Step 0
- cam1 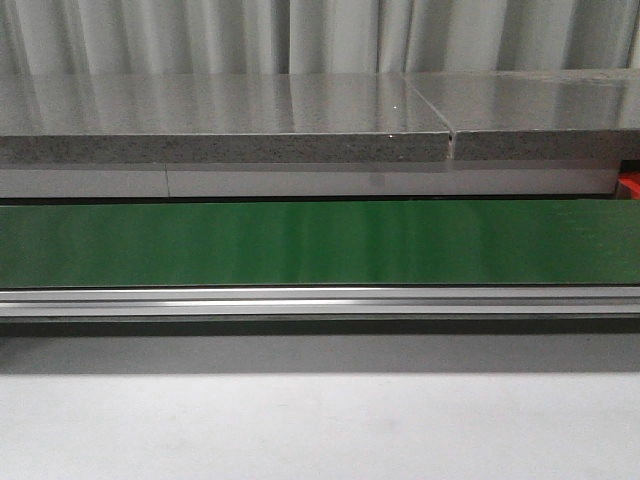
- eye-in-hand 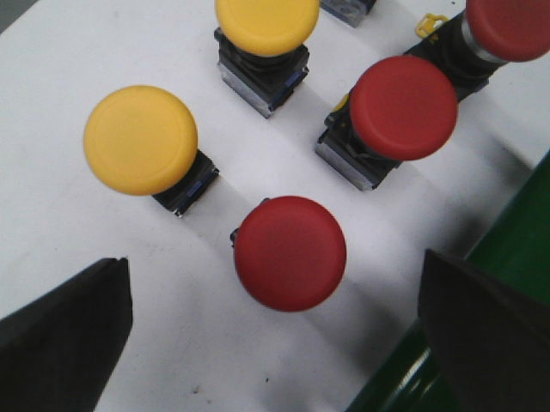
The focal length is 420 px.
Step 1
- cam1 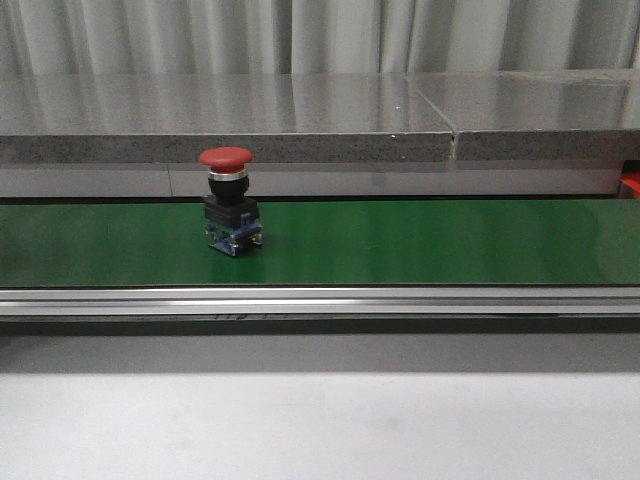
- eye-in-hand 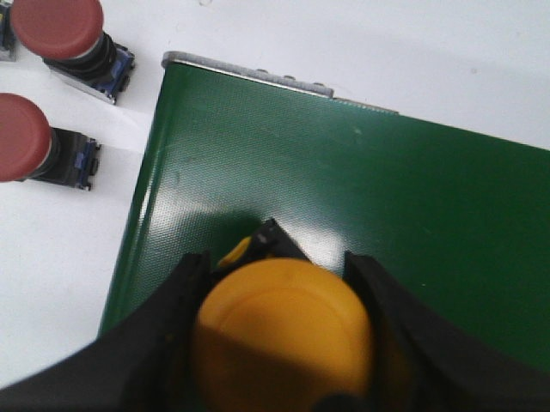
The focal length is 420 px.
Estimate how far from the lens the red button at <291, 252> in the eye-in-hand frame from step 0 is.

0.140 metres

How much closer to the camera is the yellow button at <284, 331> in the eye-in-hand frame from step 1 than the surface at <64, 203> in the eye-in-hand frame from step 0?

0.119 metres

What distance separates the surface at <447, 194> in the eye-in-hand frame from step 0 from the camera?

0.223 metres

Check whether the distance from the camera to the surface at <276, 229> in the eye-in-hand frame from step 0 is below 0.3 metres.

Yes

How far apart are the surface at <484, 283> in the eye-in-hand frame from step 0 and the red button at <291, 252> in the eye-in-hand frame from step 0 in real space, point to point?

0.068 metres

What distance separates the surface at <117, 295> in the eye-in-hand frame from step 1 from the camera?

0.180 metres

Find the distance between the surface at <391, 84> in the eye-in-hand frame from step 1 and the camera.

0.277 metres

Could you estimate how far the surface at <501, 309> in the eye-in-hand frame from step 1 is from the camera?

0.195 metres

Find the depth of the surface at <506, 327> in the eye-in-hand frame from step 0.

0.074 metres

